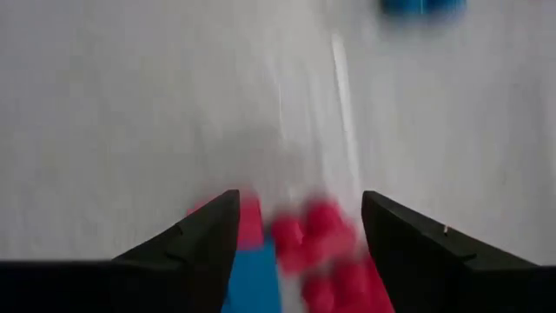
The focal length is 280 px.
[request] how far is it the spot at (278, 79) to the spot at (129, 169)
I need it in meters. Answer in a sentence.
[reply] A string stretched from the spot at (278, 79) to the spot at (129, 169) would measure 0.145 meters.
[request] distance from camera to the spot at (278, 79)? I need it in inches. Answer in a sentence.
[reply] The spot at (278, 79) sits 9.2 inches from the camera.
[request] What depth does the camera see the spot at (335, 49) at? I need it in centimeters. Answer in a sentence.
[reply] The spot at (335, 49) has a depth from the camera of 23.4 centimeters.
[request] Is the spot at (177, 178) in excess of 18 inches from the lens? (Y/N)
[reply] N.
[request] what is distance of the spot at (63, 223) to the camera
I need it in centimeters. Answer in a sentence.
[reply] Relative to the camera, the spot at (63, 223) sits at a depth of 23.3 centimeters.
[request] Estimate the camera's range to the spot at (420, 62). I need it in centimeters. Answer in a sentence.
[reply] The spot at (420, 62) appears at a camera distance of 23.8 centimeters.
